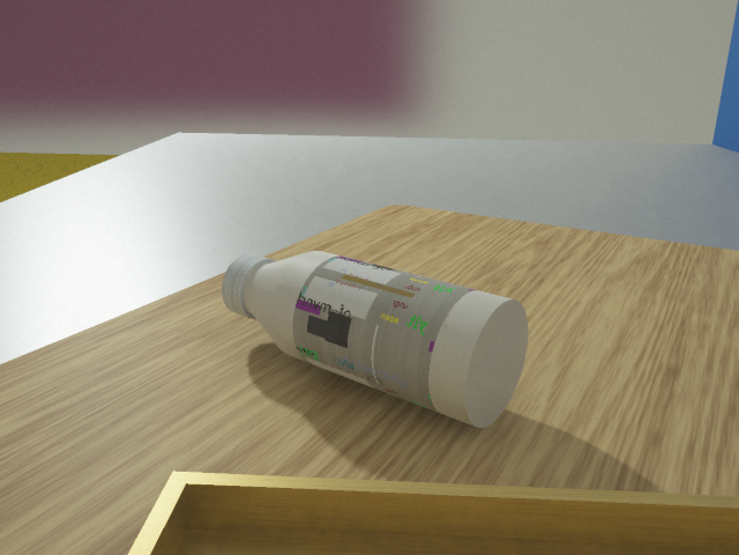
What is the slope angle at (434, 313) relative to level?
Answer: 37 degrees
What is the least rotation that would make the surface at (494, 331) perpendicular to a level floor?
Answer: 0 degrees
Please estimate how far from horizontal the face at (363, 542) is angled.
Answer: 0 degrees
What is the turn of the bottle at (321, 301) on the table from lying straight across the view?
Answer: 38 degrees
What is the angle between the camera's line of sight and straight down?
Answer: 71 degrees
